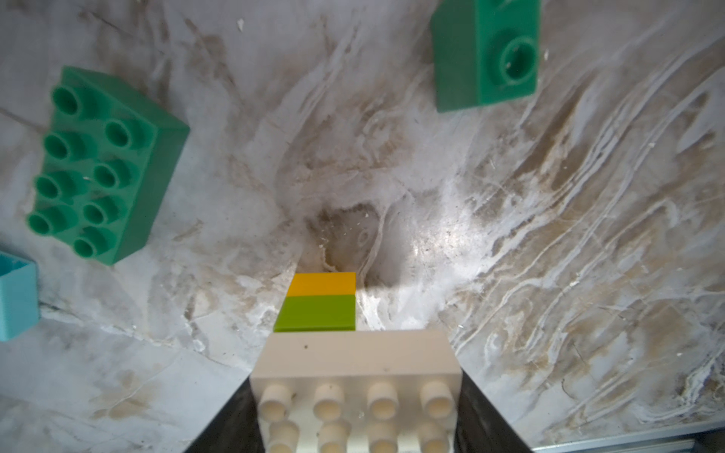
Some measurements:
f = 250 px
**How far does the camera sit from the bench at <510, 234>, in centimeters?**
I'd estimate 12cm.

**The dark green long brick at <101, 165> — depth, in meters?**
Looks like 0.09m.

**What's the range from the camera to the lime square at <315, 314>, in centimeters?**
That's 10cm.

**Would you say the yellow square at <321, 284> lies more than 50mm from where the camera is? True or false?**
true

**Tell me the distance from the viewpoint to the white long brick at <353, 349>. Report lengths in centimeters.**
Around 8cm.

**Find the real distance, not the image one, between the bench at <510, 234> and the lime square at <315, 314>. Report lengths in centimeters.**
Looks like 10cm.

